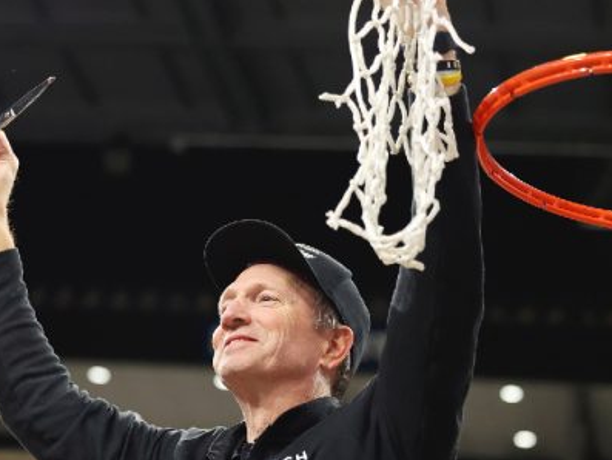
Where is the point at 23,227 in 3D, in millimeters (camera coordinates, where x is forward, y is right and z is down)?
(19556, -3068, -25)

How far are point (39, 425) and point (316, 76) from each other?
15.2 meters

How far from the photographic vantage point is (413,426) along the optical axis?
3002mm

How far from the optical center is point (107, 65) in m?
18.9

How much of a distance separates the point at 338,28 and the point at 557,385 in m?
4.41

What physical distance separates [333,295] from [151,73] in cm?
1581

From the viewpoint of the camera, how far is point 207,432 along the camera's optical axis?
3428 mm

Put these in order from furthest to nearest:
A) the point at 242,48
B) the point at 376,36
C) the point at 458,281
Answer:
the point at 242,48 > the point at 376,36 > the point at 458,281

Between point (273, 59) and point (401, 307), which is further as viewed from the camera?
point (273, 59)

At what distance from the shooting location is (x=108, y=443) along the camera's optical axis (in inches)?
136

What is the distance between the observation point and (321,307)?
3.45 meters

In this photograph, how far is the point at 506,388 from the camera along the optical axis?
19.0m

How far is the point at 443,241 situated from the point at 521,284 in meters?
15.8

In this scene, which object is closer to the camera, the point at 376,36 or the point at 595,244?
the point at 376,36

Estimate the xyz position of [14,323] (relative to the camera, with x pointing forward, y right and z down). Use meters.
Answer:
(3.53, -0.57, 0.18)

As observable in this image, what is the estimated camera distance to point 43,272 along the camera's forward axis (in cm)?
1946

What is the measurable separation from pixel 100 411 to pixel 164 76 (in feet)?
51.6

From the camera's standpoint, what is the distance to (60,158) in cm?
1997

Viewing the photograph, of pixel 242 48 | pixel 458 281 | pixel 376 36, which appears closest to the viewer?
pixel 458 281

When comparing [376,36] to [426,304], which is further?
[376,36]

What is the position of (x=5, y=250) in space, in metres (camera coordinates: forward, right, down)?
(3.59, -0.60, 0.04)

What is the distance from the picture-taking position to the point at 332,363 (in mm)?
3434

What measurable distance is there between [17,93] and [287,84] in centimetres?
309
